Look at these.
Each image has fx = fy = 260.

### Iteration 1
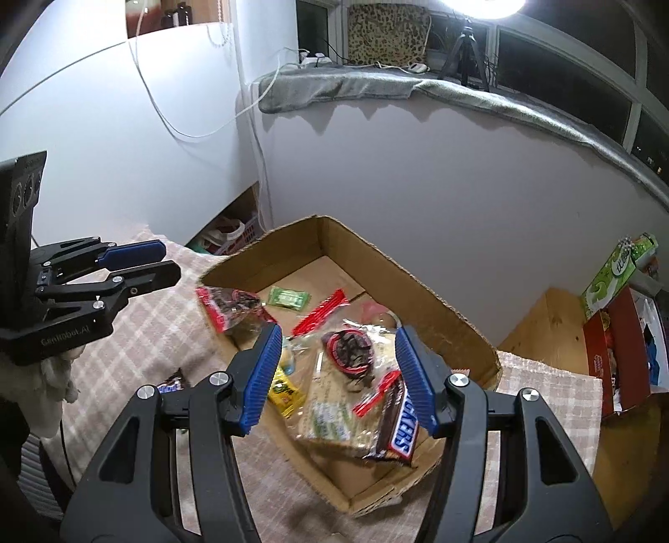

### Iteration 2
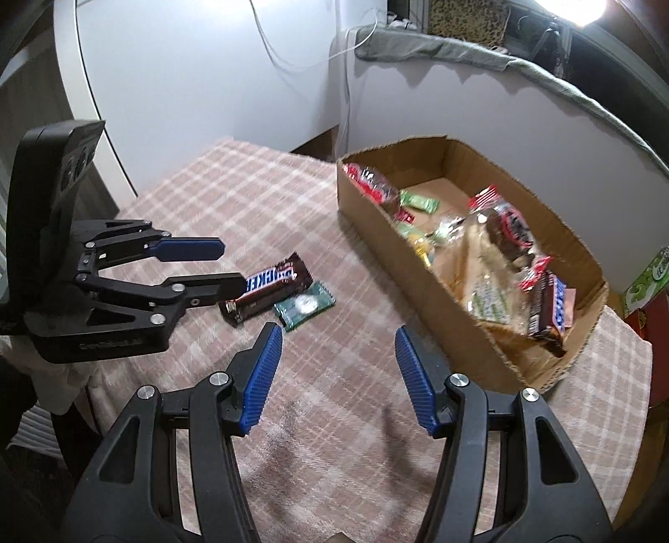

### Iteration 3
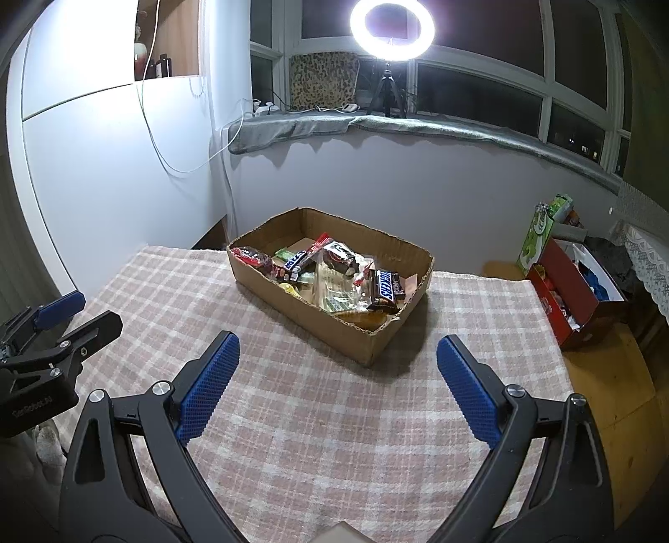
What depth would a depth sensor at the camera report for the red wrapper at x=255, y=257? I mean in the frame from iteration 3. about 33.8 centimetres
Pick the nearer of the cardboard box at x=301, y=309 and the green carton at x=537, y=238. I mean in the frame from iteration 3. the cardboard box
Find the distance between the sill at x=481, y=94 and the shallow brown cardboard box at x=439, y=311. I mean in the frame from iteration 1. about 47.3 centimetres
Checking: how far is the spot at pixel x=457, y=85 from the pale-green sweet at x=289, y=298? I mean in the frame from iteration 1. about 52.8 centimetres
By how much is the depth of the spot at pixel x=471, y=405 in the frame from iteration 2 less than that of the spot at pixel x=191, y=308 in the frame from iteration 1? 22.7 centimetres
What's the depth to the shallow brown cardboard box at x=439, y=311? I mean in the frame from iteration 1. about 21.4 centimetres
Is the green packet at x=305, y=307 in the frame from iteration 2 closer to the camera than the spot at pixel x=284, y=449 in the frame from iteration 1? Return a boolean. false
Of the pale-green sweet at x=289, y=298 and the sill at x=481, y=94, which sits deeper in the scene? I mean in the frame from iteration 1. the sill
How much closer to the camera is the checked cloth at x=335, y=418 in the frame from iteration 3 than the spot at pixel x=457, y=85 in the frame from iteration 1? 18.0 centimetres
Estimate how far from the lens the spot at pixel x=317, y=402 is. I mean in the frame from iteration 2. about 16.3 centimetres
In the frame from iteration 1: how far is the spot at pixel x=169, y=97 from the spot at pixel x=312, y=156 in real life about 40.1 centimetres
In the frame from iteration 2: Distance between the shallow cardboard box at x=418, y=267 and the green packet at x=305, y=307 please about 9.5 centimetres
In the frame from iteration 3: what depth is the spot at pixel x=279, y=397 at about 23.8 centimetres
